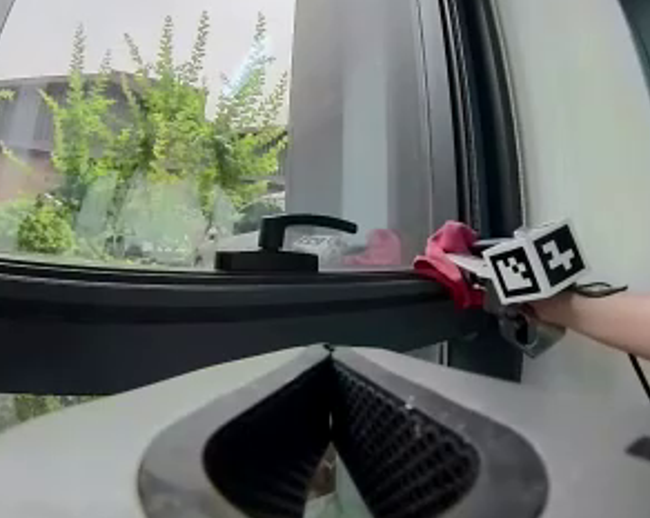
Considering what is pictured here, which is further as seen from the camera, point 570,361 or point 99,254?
point 570,361

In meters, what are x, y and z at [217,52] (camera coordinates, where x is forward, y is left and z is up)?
(0.360, 0.141, 0.257)

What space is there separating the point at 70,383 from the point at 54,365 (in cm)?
1.9

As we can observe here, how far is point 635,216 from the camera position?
364 millimetres

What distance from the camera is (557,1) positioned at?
0.387m

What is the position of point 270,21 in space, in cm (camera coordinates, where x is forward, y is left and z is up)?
(39.4, 8.0, 33.4)

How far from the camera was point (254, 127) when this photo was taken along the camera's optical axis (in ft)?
1.313

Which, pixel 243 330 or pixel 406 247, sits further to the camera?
pixel 406 247

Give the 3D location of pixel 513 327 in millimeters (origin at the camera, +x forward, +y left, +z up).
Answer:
(394, -230, -93)

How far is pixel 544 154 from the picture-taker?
466 millimetres

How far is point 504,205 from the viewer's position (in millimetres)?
504

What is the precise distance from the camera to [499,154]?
0.498 meters

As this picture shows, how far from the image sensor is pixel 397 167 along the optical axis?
552mm

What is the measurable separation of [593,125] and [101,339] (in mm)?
647

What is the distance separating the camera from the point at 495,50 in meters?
0.480

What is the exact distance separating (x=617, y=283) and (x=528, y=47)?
0.413 meters

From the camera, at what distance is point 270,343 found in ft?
1.079

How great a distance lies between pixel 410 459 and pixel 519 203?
1.730ft

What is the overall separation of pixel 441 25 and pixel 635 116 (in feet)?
1.215

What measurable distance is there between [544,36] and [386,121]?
32.0 cm

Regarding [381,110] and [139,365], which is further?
[381,110]
